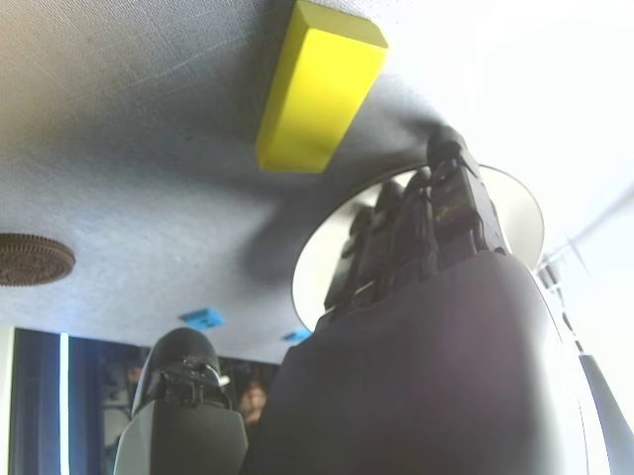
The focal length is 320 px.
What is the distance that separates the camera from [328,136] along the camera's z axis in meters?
0.132

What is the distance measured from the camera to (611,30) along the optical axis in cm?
15.0

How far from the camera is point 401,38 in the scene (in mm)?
122

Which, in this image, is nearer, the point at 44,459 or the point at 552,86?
the point at 552,86

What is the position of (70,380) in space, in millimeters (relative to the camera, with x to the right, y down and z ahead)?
(-401, 191, 479)

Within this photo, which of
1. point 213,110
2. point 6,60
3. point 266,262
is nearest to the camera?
point 6,60

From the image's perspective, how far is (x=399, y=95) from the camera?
0.145 metres

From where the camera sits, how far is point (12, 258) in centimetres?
15.7

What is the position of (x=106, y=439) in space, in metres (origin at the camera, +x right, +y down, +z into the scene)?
(-0.360, 0.290, 0.496)

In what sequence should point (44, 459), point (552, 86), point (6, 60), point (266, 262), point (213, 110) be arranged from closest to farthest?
point (6, 60) → point (213, 110) → point (552, 86) → point (266, 262) → point (44, 459)

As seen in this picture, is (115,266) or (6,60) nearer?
(6,60)

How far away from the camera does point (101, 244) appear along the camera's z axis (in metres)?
0.177

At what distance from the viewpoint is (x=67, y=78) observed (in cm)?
9.8

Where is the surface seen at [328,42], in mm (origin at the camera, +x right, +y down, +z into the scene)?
(-3, -63, 97)

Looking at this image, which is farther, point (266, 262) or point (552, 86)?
point (266, 262)

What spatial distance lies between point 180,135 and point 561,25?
16.8 centimetres

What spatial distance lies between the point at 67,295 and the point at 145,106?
0.167 meters

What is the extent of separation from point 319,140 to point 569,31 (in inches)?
4.88

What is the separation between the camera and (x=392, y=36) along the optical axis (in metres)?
0.120

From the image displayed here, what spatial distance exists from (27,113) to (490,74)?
0.183 meters

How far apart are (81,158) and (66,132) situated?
0.046 feet

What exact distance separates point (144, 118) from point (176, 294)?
171mm

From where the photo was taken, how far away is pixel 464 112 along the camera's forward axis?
16.7cm
